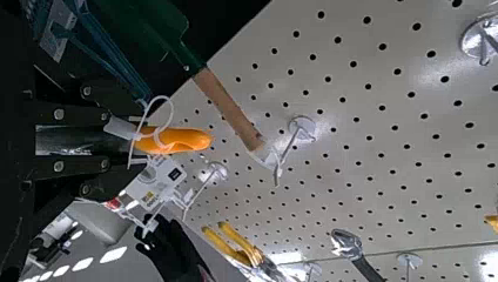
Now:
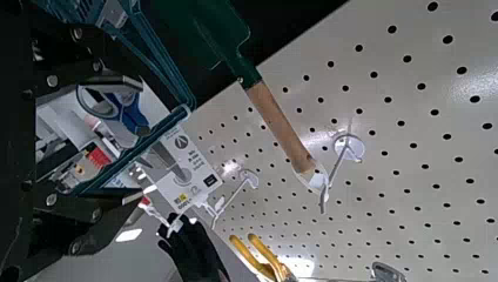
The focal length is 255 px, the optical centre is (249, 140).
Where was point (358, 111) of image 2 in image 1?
[305, 92]
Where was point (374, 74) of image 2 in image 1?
[312, 57]
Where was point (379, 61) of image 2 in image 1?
[315, 44]
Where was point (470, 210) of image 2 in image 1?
[412, 174]
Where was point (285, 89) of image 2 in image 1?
[238, 79]
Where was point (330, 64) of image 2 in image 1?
[274, 51]
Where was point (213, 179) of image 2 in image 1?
[177, 172]
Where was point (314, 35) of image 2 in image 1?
[256, 25]
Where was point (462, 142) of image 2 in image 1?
[396, 112]
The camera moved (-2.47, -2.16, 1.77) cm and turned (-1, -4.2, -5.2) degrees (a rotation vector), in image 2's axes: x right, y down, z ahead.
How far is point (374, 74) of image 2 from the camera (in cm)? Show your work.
Match in image 1: (312, 57)
Lens distortion: small
Corrected for the turn = (312, 57) rotated by (1, 4.2, 5.2) degrees = (340, 57)
Parallax in x = 340 - 374 = -34 px
Pixels from centre = 340 - 249 = 91 px
Depth = (focal length · move right - pixels from centre · move ahead) / parallax = (255 · (-2.47) - 91 · 1.77) / (-34) = (-629.85 - 161.07) / (-34) = -790.92 / (-34) = 23.3 cm
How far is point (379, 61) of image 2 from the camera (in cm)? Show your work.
Match in image 1: (315, 44)
Lens distortion: small
Corrected for the turn = (315, 44) rotated by (1, 4.2, 5.2) degrees = (345, 44)
Parallax in x = 345 - 379 = -34 px
Pixels from centre = 345 - 249 = 96 px
Depth = (focal length · move right - pixels from centre · move ahead) / parallax = (255 · (-2.47) - 96 · 1.77) / (-34) = (-629.85 - 169.92) / (-34) = -799.77 / (-34) = 23.5 cm
